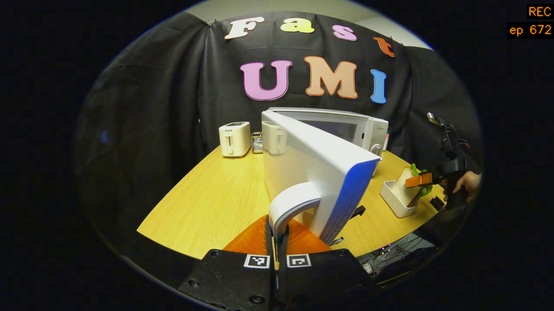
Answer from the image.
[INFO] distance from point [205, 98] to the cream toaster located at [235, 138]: 43.7 cm
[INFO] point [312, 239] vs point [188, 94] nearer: Point [312, 239]
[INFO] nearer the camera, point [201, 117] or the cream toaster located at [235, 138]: The cream toaster located at [235, 138]
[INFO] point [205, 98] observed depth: 70.5 cm
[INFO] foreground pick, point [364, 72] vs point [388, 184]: Point [388, 184]
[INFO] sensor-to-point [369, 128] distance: 36.3 cm
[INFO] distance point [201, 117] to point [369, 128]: 88.8 cm
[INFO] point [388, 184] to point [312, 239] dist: 40.8 cm
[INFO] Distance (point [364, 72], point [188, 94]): 111.2 cm
